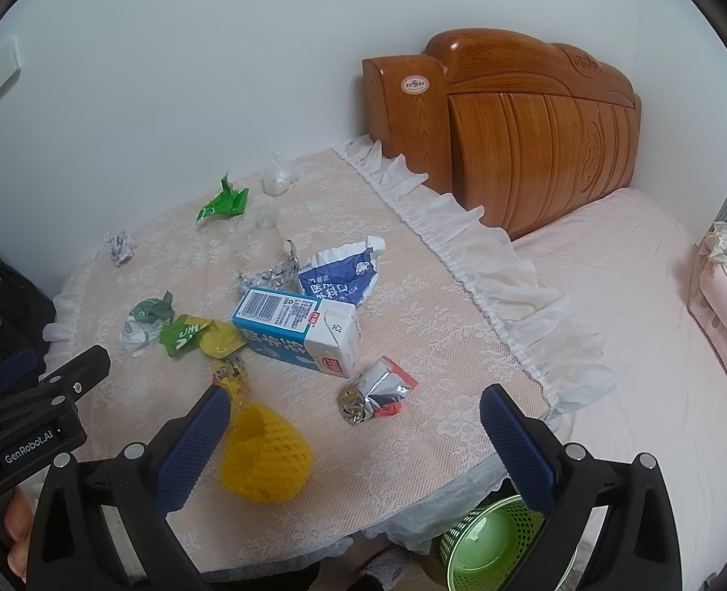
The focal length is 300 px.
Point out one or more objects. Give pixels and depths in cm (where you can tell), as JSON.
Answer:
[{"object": "crushed foil wrapper", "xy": [375, 392], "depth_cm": 22.9}, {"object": "blue mask pouch", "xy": [338, 277], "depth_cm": 29.5}, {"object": "bed", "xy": [624, 324]}, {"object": "milk carton", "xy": [297, 333], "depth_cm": 23.2}, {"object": "yellow foam net", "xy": [267, 463]}, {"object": "green basket", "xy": [490, 551]}]

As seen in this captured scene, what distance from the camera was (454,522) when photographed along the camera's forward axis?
452mm

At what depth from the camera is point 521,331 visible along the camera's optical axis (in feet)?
0.905

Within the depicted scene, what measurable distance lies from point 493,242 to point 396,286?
139mm

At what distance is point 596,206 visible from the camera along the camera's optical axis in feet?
2.982

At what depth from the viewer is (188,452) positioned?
0.071 m

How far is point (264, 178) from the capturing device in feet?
1.547

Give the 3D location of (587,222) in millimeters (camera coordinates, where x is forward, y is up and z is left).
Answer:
(849, 269, -811)

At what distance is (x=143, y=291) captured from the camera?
37.1cm

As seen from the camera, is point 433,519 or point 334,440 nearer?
point 334,440

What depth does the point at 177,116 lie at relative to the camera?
0.377 metres

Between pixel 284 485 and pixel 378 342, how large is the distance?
16.2cm

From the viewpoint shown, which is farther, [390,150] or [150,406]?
[390,150]

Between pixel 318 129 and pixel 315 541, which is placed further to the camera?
pixel 318 129

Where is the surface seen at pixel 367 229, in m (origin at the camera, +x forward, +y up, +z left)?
(0.404, 0.090, -0.006)

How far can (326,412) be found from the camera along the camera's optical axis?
25.4 cm

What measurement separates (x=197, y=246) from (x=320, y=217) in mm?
199

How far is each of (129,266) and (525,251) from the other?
3.106ft
